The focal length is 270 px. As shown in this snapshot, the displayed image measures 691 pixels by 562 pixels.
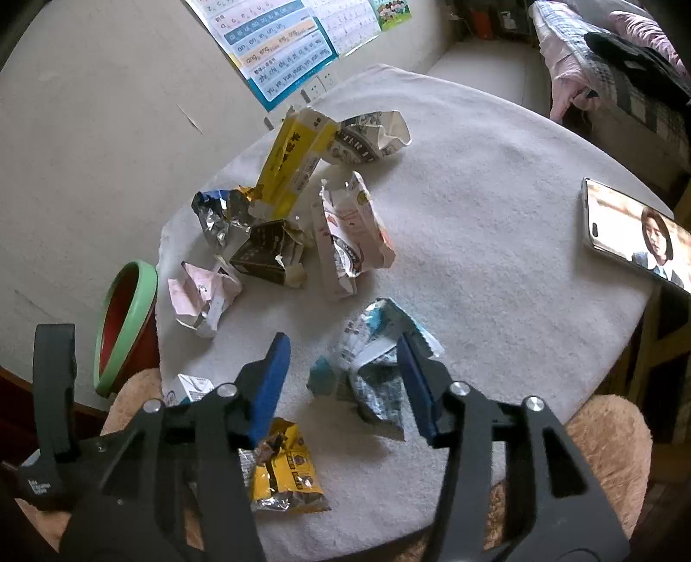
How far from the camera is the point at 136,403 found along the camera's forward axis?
0.188 meters

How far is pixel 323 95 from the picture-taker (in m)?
0.407

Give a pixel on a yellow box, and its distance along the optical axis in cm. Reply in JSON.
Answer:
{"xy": [290, 169], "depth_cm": 22.7}

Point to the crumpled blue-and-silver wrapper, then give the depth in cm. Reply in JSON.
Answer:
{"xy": [372, 372], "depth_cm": 12.6}

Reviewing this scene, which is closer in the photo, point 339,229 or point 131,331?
point 339,229

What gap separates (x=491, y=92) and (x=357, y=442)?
141.9 centimetres

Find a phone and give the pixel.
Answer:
[635,234]

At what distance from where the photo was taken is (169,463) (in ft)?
0.154

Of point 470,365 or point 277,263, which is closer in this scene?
point 470,365

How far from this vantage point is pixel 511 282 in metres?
0.153

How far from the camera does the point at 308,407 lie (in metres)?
0.168

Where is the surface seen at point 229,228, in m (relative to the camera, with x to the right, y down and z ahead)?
(-0.138, -0.052, 0.296)

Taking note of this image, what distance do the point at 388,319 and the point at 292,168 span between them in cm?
16.5

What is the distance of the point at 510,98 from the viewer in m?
0.844

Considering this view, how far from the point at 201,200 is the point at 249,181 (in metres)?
0.121

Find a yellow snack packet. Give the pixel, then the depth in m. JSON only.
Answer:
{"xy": [285, 471], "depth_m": 0.124}

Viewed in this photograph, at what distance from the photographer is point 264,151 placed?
1.257 ft

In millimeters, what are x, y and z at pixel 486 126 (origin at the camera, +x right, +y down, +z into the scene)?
(155, -157, 227)

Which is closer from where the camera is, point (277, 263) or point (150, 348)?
point (277, 263)

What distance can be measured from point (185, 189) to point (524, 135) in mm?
679

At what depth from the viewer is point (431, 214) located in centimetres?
20.6
